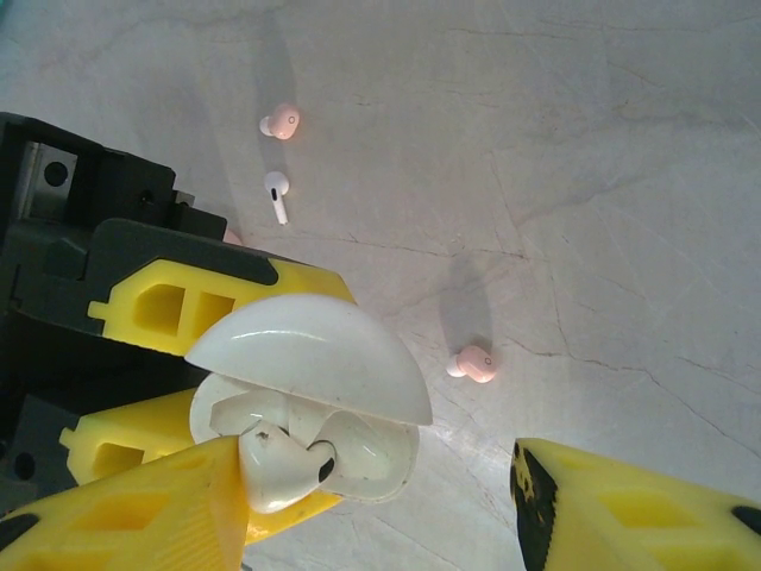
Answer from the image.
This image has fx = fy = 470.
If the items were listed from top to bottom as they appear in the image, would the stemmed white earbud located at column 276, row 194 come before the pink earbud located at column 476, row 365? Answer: Yes.
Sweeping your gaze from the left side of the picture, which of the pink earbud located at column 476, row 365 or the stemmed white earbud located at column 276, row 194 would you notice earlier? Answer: The stemmed white earbud.
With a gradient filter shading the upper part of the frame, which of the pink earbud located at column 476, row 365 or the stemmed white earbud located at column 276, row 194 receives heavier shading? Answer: The stemmed white earbud.
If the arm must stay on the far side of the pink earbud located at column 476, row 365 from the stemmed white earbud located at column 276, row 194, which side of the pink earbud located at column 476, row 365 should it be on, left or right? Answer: Right.
